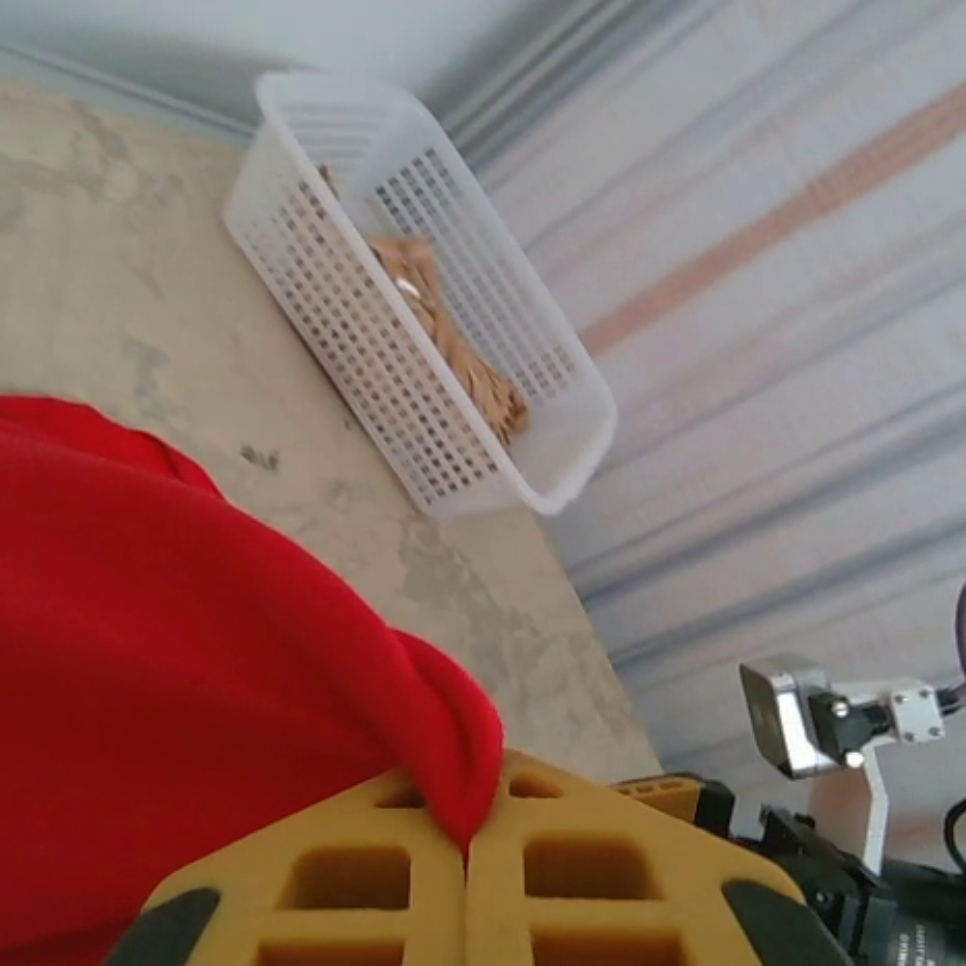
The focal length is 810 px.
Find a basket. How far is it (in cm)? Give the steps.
Pixel: (361, 311)
Edges: (263, 75), (561, 510)
Size in the image = sqrt((561 - 263)^2 + (510 - 75)^2) = 527 px
Real size: about 34.8 cm
Distance from the camera = focal length * real size / size in the image = 810 * 34.8 / 527 = 53.5 cm
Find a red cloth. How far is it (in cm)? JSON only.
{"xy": [467, 799], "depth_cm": 7.7}
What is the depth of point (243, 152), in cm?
65.4
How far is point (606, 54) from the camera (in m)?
0.759
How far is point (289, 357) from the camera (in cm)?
58.2
